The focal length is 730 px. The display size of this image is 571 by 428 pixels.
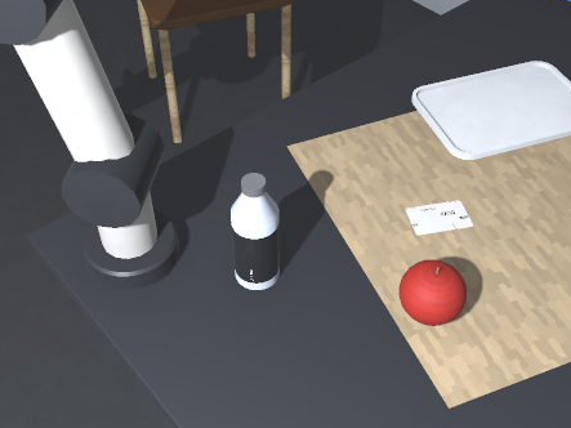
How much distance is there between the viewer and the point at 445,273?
91.4 centimetres

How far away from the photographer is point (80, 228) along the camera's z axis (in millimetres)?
1066

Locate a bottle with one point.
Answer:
[255, 235]

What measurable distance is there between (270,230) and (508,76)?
63.2 cm

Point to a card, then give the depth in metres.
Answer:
(438, 217), 1.082 metres

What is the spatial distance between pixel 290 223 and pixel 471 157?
1.033ft

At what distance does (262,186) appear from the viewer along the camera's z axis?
2.883 ft

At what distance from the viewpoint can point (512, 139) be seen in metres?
1.196

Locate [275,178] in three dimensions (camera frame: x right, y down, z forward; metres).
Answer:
(-0.016, -0.055, 1.139)

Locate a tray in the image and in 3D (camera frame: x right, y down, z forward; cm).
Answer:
(504, 110), at (36.8, -17.5, 124.8)

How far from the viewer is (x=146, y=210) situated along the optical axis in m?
0.947

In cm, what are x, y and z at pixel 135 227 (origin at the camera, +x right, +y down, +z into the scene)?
(-19.4, 1.8, 94.6)

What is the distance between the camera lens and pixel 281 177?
44.91 inches

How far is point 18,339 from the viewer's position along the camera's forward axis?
1.878 metres

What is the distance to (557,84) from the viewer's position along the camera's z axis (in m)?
1.296
